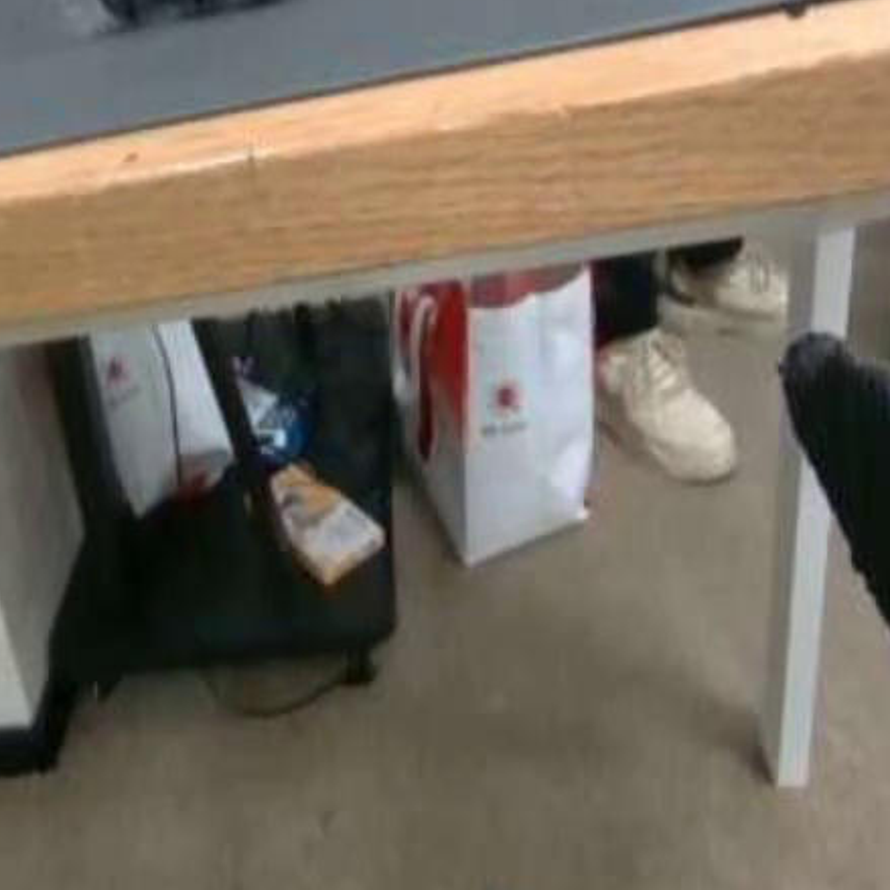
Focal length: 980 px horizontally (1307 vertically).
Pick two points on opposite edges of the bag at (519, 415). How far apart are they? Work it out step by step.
Real span ≈ 28.8 cm
Opposite edges: (401, 422), (593, 412)
Span in the image = √((593 - 401)² + (422 - 412)²) = 192 px
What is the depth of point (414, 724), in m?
1.135
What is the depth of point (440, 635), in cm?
123.2
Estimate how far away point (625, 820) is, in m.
1.008
